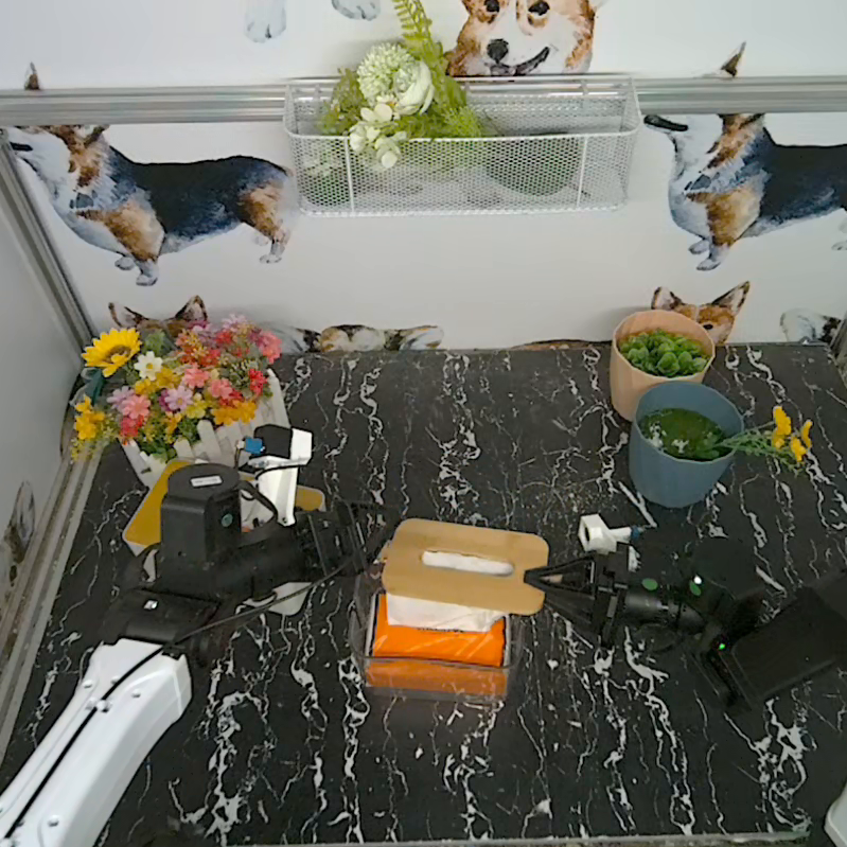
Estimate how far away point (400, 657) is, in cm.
85.5
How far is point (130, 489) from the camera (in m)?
1.087
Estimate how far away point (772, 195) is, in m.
1.072
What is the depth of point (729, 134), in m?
1.018
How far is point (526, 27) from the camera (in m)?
0.904
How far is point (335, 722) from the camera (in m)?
0.876
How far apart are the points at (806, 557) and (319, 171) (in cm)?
76.0
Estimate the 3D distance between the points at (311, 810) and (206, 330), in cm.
57.6
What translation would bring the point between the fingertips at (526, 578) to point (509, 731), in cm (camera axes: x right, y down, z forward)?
-1.5, 17.7, 3.9
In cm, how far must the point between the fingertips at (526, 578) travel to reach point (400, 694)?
20.8
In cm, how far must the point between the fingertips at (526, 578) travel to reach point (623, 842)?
28.2
